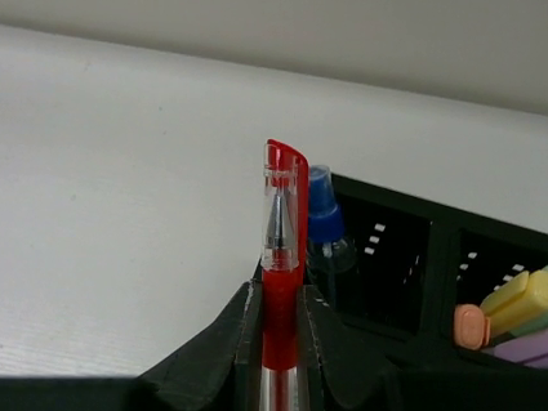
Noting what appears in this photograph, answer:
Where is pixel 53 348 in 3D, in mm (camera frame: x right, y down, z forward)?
(-153, 99, 349)

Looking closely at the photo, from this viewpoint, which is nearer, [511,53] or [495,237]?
[495,237]

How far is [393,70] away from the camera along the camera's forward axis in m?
0.550

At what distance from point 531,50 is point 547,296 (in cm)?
35.0

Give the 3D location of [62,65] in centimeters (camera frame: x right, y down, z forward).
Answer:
(-22.0, -14.6, 53.3)

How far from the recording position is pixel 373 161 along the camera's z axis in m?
0.490

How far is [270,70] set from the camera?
1.839ft

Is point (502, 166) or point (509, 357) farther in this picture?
point (502, 166)

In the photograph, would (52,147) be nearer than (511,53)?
Yes

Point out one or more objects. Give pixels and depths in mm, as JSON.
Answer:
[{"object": "red pen", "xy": [280, 257], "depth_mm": 129}, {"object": "blue-capped pen", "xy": [325, 223], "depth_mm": 285}]

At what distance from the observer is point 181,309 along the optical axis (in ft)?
1.234

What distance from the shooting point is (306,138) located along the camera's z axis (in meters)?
0.502

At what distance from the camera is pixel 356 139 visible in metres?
0.507

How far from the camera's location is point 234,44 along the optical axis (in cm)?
55.0

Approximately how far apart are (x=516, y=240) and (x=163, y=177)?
29.3 cm

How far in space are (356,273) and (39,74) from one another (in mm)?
401

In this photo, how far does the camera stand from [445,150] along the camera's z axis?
1.676ft

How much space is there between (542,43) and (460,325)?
381mm
